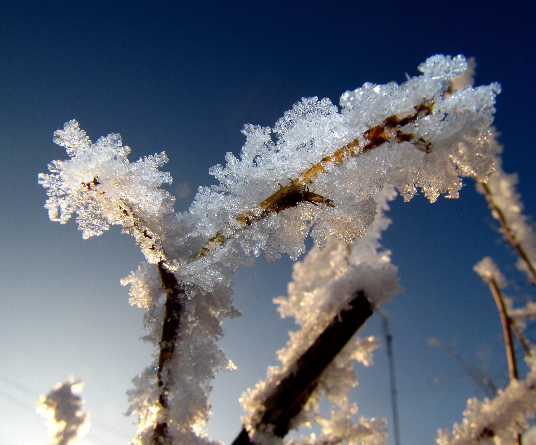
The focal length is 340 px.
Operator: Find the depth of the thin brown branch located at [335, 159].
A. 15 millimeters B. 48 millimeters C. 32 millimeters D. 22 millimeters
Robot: B.
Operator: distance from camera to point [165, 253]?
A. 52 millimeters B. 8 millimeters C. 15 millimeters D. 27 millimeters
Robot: A.
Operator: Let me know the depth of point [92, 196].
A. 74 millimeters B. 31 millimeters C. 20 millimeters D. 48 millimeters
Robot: D.
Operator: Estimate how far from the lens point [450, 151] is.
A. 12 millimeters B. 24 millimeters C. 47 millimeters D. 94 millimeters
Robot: C.
